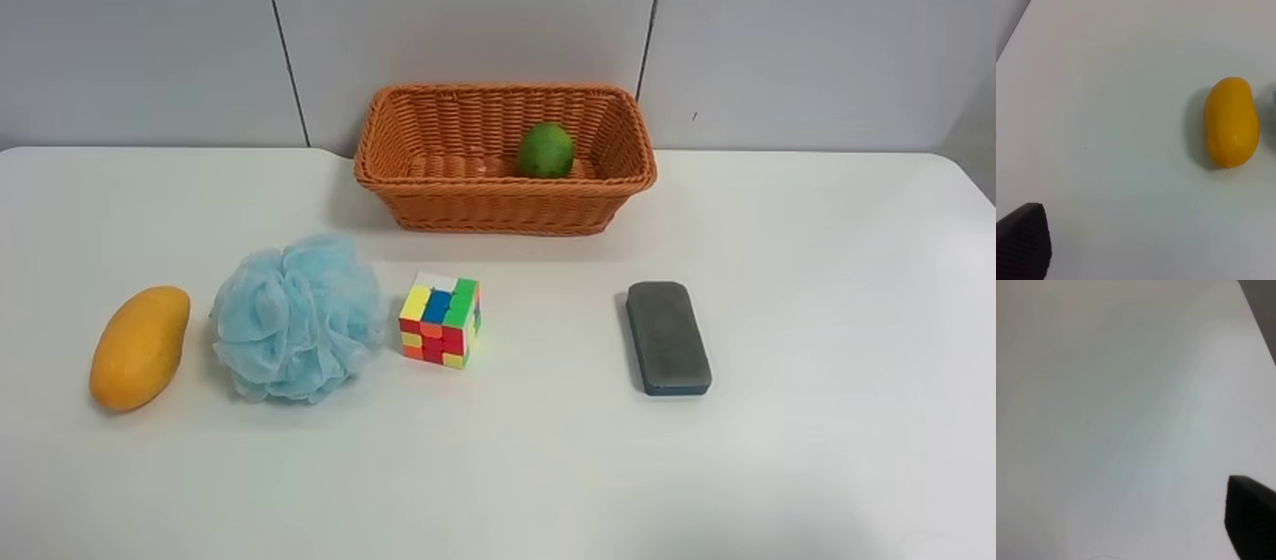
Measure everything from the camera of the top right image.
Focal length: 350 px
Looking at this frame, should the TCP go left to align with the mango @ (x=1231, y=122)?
no

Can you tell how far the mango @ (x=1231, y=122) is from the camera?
0.295 meters

